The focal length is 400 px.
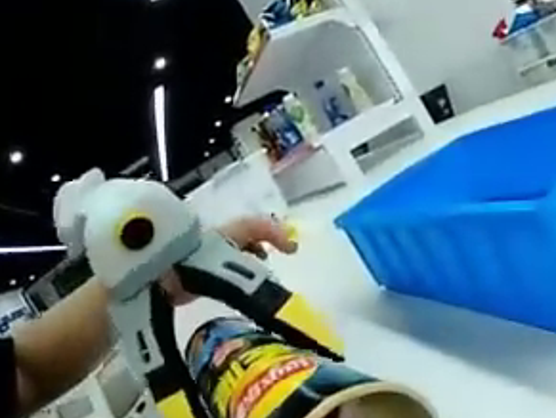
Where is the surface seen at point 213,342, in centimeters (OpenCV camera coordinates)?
(-3.9, 7.5, 22.0)

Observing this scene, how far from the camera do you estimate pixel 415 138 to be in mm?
1338

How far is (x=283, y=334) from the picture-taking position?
0.750 ft

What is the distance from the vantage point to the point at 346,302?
1.180 feet

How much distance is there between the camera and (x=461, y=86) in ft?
8.53

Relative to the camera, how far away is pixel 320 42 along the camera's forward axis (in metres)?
1.35

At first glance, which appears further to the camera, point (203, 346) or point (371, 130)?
point (371, 130)

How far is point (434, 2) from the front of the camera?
255.9 centimetres

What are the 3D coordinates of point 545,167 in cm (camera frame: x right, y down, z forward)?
(21.8, -4.1, 27.9)

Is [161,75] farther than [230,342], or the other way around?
[161,75]

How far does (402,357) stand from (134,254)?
17.6 cm

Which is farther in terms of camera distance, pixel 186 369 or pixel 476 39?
pixel 476 39

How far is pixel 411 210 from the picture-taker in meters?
0.22

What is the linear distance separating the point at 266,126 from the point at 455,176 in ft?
4.13

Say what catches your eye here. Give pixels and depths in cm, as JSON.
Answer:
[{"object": "blue box", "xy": [530, 210], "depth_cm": 13.3}, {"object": "can", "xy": [279, 382], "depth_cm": 13.0}]

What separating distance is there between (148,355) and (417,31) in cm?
300.5

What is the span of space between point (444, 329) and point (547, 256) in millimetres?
102

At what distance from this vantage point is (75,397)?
139.7 cm
